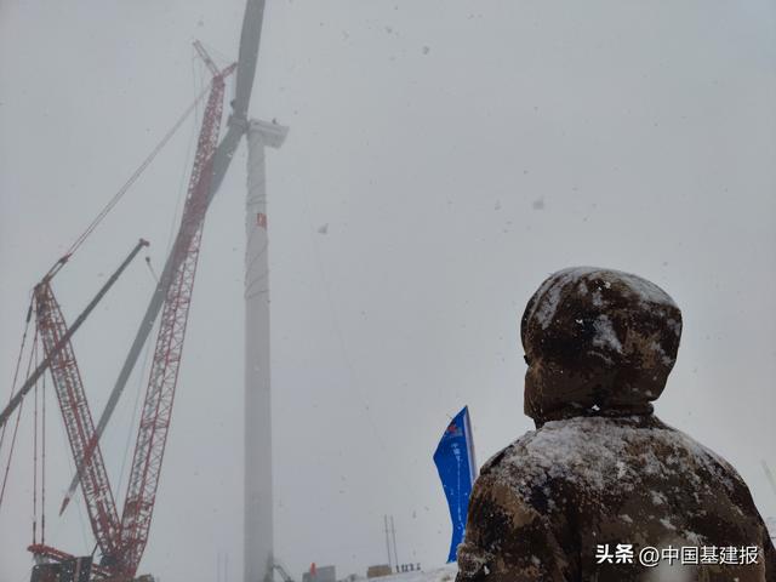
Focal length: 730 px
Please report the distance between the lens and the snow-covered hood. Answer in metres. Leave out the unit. 1.26
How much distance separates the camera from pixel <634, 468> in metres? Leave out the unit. 1.22
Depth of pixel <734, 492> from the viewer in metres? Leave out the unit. 1.26
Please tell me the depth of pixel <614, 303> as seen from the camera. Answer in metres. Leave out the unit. 1.27
